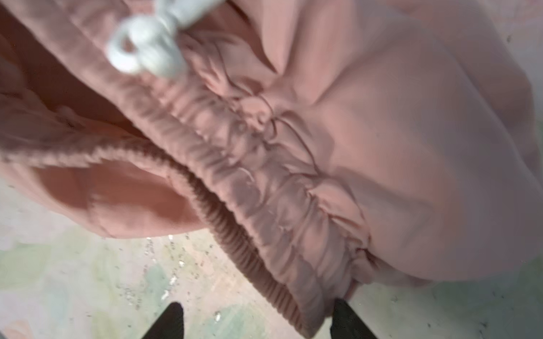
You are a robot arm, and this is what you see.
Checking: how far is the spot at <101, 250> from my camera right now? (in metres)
The distance from the camera to the spot at <101, 250> is 0.172 m.

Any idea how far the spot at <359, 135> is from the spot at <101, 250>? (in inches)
The segment joining the spot at <359, 135> and the spot at <101, 250> has a length of 7.5 in.

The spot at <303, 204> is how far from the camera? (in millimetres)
The spot at <303, 204> appears at a camera distance of 101 mm.

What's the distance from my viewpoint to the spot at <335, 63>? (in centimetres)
The camera is separated from the spot at <335, 63> by 9.7 cm.

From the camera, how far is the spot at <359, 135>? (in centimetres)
From where the picture was taken, the spot at <359, 135> is about 10.2 cm away.

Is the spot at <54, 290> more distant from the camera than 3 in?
Yes.

